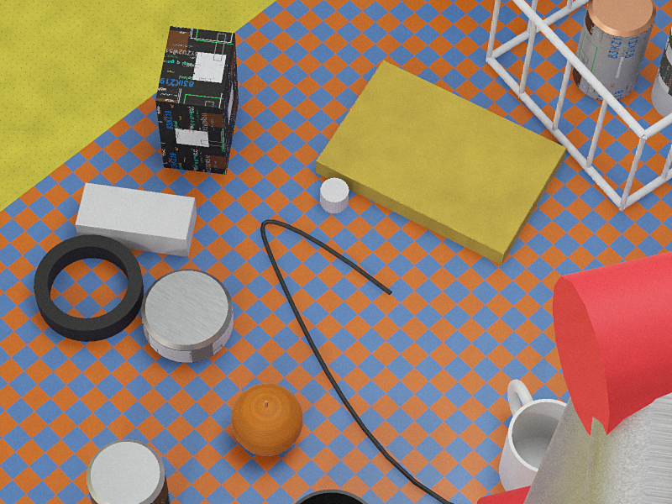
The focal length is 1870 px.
Operator: What's the range from the camera to the can near (614, 44) (feet)?
Robot: 5.9
Operator: I need to know which is nearer the camera, the spot at (574, 486) or the spot at (380, 176).
Robot: spot at (574, 486)
Operator: I want to know how far the box near (197, 99) is from the camera. Answer in feet.
Robot: 5.7
Operator: So how much further back is the spot at (165, 482) than the spot at (638, 496), then (feet)?
Robot: 1.8
Operator: Roughly how far is the box near (197, 99) from the spot at (574, 486) in the actual scene (feet)?
Robot: 2.1
Operator: Tell me the distance between the camera and the spot at (664, 492). Answer in feet.
Robot: 3.4
Operator: What's the length of the vector from the can near (614, 44) to the spot at (664, 492) (feet)?
Robot: 2.8
Operator: How far into the scene is the spot at (122, 282), counting from the camera (feet)?
Robot: 5.9
